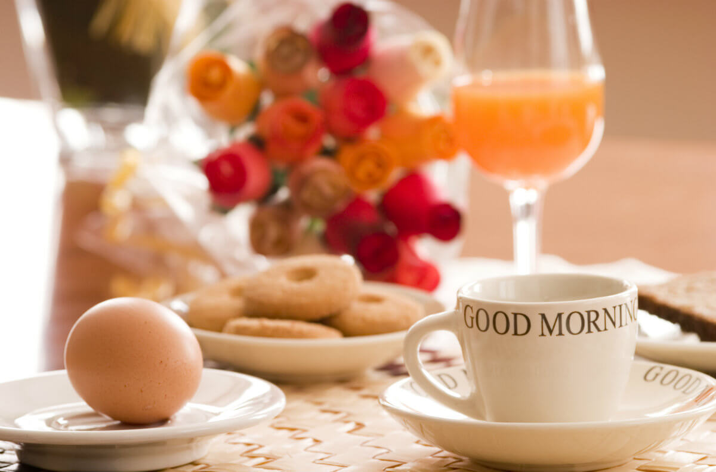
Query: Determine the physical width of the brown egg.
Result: 4.4 centimetres
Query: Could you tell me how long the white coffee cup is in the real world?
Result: 8.3 centimetres
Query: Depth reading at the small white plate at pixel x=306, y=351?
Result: 65.4 centimetres
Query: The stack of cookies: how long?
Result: 10.5 centimetres
